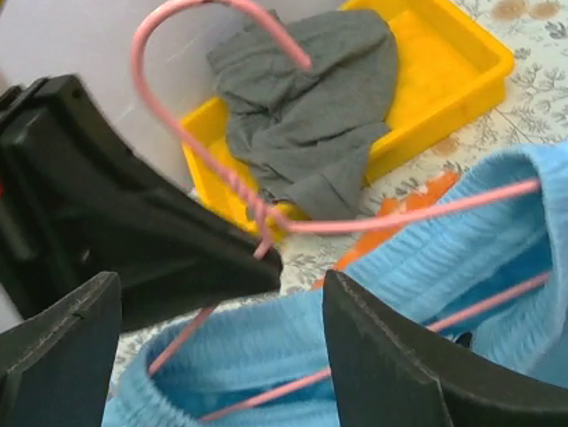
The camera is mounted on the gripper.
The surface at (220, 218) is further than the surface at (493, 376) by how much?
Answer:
15.2 centimeters.
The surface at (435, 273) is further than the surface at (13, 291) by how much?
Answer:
9.6 centimeters.
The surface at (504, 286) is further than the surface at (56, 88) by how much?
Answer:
9.0 centimeters.
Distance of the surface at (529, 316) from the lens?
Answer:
26.6 centimeters.
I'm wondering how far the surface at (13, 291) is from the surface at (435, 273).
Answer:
20.8 centimeters.
